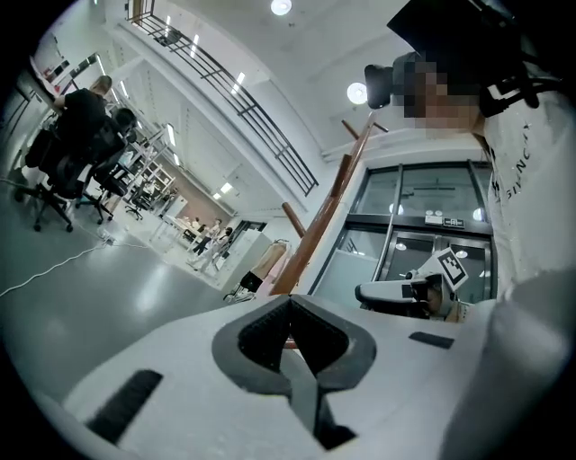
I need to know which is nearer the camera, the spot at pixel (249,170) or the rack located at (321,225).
The rack located at (321,225) is closest.

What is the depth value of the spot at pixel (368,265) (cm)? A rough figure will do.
Close to 209 cm.

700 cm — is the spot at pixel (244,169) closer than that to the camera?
yes

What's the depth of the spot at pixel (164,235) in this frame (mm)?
3554 mm from the camera.

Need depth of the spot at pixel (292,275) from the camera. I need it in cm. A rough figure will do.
23 cm, roughly.

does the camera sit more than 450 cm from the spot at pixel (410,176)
no

